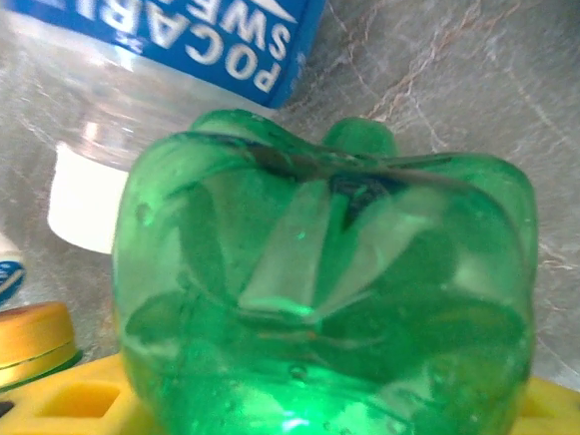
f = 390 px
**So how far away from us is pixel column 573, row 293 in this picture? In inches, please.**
3.8

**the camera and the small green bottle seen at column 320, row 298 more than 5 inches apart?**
no

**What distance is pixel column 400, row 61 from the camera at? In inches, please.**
4.1

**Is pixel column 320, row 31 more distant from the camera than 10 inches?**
no

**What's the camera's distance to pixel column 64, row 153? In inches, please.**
3.4

